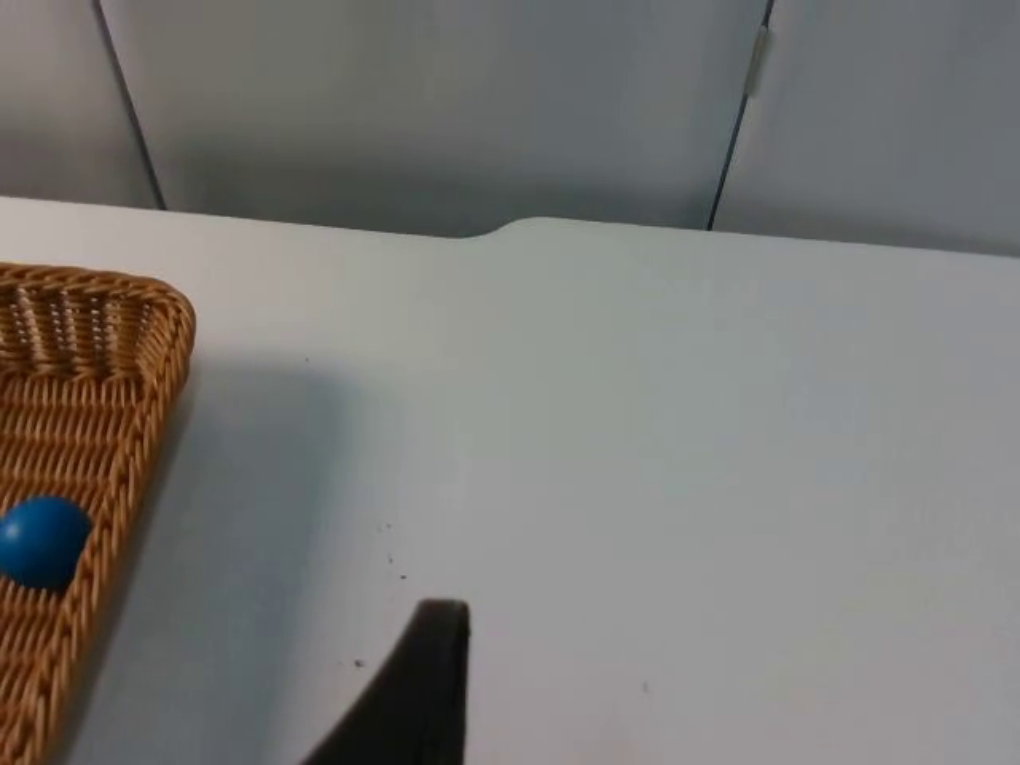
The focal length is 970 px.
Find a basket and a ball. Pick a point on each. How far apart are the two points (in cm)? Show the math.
Basket: pixel (96, 415), depth ≈ 53.7 cm
Ball: pixel (40, 544), depth ≈ 44.8 cm
Gap across the image ≈ 6.0 cm
Depth gap = 53.7 − 44.8 = 8.9 cm
Distance = √(gap across the image² + depth gap²) = √(6.0² + 8.9²) = 10.7 cm
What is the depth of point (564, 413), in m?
0.56
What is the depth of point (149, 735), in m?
0.44
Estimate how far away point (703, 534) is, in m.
0.52
